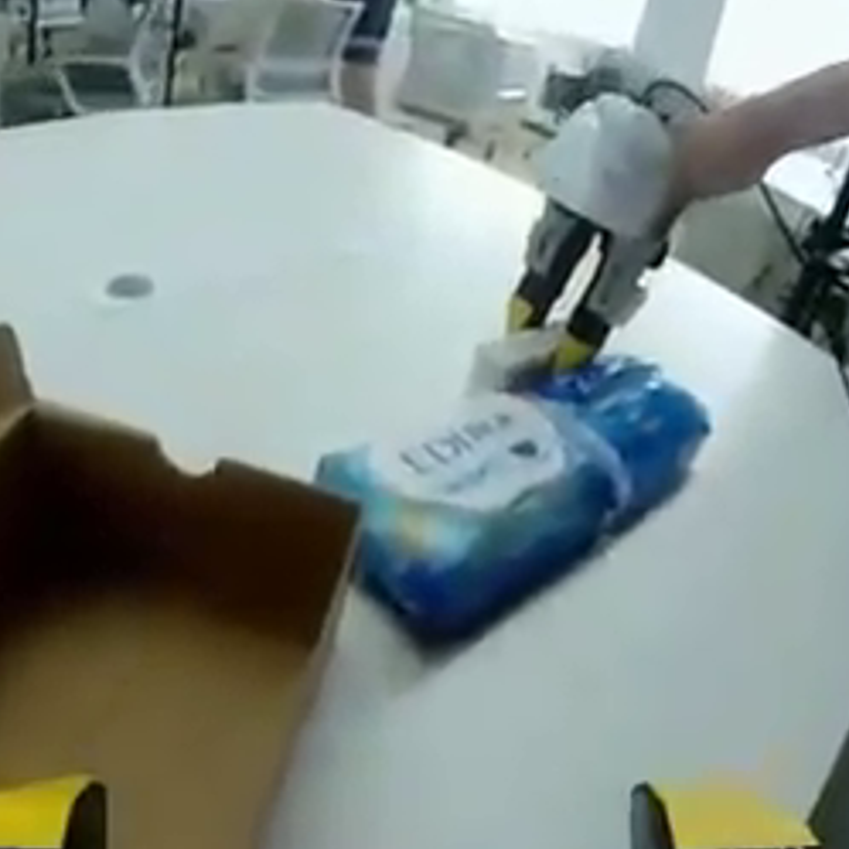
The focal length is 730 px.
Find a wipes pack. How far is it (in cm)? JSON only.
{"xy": [499, 496], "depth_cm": 33.1}
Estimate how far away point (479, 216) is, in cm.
83.4
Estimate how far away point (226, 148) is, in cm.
89.5
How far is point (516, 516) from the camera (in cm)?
33.3
